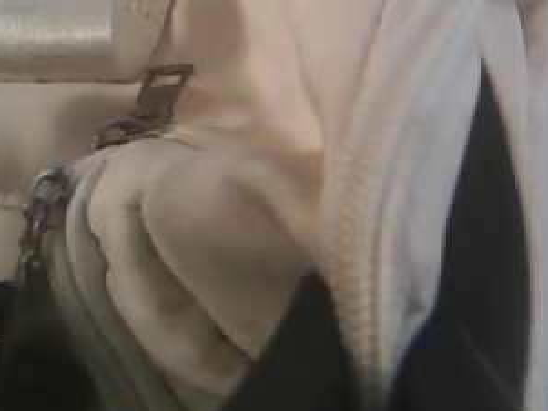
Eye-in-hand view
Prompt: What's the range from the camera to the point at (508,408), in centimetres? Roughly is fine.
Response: 9 cm

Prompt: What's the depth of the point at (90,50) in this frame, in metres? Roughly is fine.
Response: 0.21 m

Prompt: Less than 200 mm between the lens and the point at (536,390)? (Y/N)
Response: N

